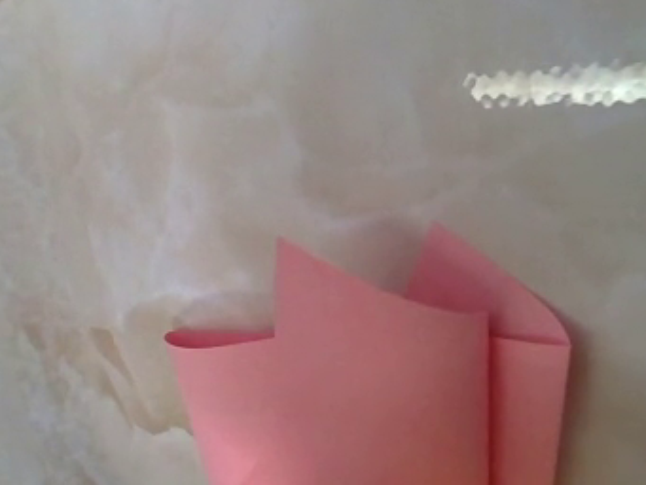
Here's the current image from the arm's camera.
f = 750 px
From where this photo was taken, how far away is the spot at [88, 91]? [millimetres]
125 millimetres, roughly.
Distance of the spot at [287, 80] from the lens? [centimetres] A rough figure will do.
I'd say 9 centimetres.
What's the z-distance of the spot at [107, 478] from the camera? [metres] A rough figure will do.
I'd say 0.16 metres.
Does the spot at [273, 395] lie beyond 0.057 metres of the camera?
Yes
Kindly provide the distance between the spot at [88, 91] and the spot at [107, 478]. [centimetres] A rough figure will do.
Around 9 centimetres.
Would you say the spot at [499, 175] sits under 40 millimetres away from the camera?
No
